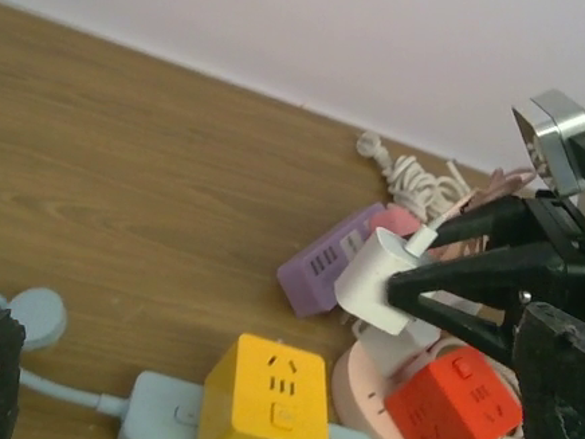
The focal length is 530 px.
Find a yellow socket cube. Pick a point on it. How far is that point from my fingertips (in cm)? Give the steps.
Where the fingertips would meet: at (266, 342), depth ~ 9.5 cm
Yellow socket cube: at (262, 419), depth ~ 28.3 cm
Ahead = object depth - fingertip depth = 28.3 - 9.5 = 18.8 cm
Right of the fingertips ~ -0.1 cm
Down from the fingertips ~ 10.9 cm
Total distance = sqrt(ahead**2 + right**2 + down**2) = sqrt(18.8**2 + (-0.1)**2 + 10.9**2) = 21.7 cm
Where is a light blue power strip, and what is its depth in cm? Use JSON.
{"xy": [158, 432], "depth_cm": 31.6}
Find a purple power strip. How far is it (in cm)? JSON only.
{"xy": [307, 278], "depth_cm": 43.8}
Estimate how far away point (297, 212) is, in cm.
55.9
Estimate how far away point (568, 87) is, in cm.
76.2
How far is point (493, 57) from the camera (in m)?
0.723
